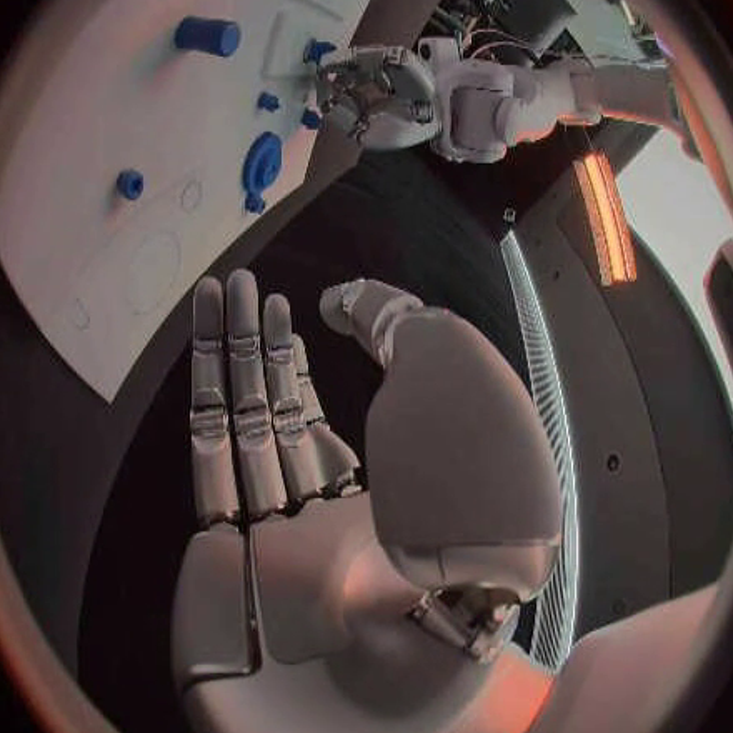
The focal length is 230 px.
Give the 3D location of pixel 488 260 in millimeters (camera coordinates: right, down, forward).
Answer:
(1140, -788, 1817)

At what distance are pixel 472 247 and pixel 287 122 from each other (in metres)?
1.94

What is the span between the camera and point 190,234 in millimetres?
153

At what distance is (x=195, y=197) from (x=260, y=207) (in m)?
0.10

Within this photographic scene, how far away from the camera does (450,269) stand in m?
1.36

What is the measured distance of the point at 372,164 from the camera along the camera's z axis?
57.13 inches

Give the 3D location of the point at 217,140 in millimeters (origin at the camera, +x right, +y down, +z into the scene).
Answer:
(-121, -148, 122)

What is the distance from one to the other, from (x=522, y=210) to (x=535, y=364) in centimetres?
176.9

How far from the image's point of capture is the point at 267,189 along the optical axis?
0.24 meters

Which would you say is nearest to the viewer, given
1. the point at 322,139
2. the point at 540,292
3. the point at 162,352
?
the point at 162,352

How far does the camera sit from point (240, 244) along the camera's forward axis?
10.40 inches

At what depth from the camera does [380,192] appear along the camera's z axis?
52.03 inches

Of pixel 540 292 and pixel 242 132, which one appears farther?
pixel 540 292

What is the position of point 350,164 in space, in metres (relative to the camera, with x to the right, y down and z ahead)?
(-0.046, -0.488, 0.569)

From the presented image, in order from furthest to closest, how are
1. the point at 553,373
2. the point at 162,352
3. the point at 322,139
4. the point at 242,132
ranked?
the point at 553,373 → the point at 322,139 → the point at 162,352 → the point at 242,132

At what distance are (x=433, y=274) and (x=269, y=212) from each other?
3.667 ft

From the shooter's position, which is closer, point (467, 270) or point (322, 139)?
point (322, 139)

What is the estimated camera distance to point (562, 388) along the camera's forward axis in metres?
1.03

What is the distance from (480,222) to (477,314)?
4.914 ft

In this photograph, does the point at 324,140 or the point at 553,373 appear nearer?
the point at 324,140

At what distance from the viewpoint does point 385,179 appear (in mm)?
1441

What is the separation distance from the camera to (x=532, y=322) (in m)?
1.45

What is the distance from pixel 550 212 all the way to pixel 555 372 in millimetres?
1568
